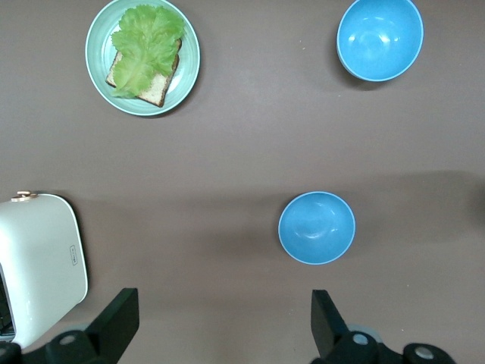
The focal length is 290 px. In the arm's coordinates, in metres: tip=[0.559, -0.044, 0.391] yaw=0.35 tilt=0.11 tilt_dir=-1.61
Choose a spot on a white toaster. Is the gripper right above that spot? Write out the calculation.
White toaster: pixel (42, 265)
Where the gripper would land: (248, 177)
Offset right in the picture ≈ -0.329 m
Offset up in the picture ≈ -0.119 m
Picture right, in the arm's axes = (cos(yaw), sin(yaw)) = (cos(0.35), sin(0.35)) = (0.939, 0.343)
Picture up, in the arm's axes = (-sin(yaw), cos(yaw)) = (-0.343, 0.939)
Move = offset right × picture right + offset up × picture up = -0.329 × (0.939, 0.343) + (-0.119) × (-0.343, 0.939) = (-0.268, -0.225) m
Target = tip + move = (0.559, -0.044) + (-0.268, -0.225) = (0.291, -0.269) m
Length of the move = √((-0.268)² + (-0.225)²) = 0.350 m
Lined up (within 0.02 m)? 0.350 ≥ 0.02, so no
